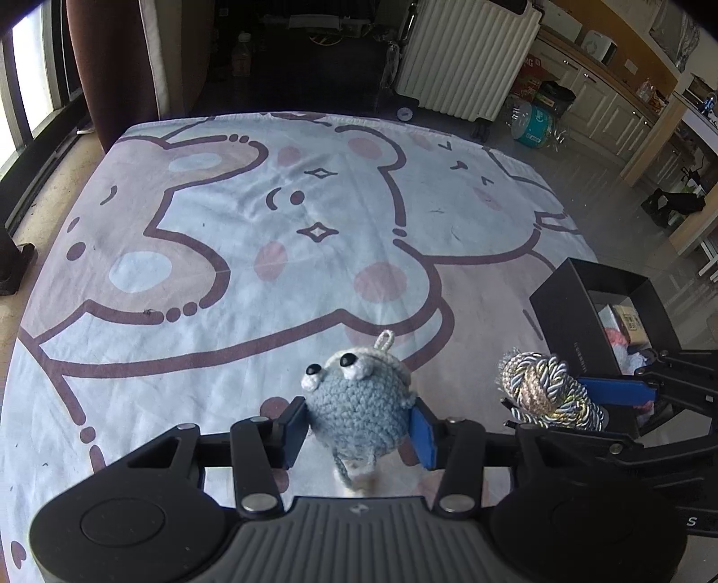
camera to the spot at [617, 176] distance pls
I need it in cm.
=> 133.8 cm
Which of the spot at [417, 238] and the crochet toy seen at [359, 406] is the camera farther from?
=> the spot at [417, 238]
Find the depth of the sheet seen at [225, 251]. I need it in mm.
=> 266 mm
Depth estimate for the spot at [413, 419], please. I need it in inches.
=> 5.0 in
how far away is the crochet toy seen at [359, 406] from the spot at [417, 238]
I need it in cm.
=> 23.6 cm
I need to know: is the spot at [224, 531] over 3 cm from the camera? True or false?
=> true
